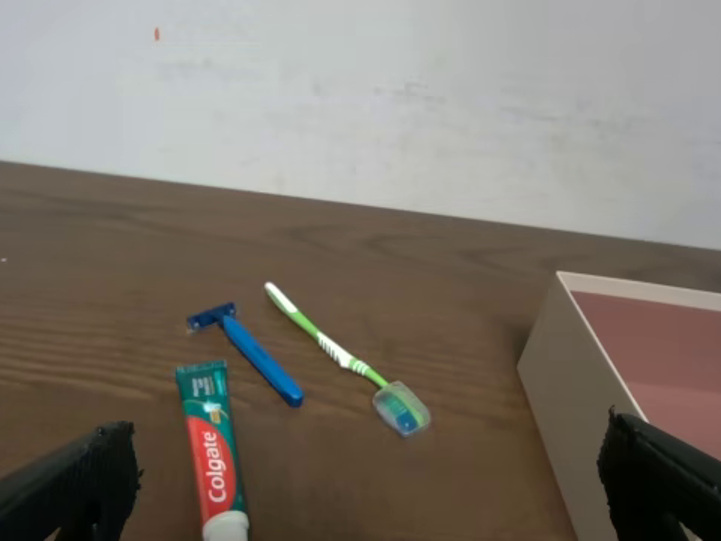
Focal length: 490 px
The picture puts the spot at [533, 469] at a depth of 30.7 centimeters.
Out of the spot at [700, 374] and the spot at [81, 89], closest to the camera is the spot at [700, 374].
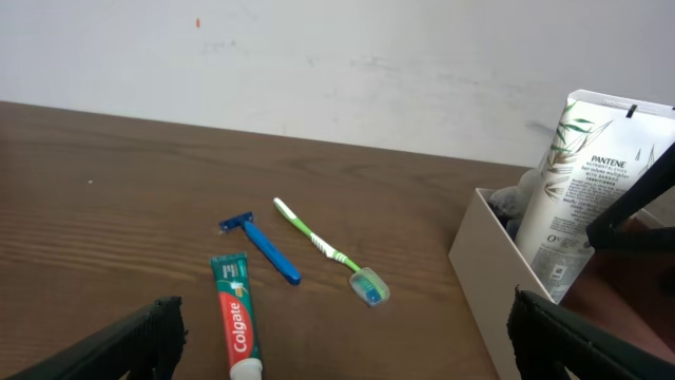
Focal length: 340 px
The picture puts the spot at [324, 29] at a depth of 52.6 centimeters.
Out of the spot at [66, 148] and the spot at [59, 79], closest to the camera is the spot at [66, 148].
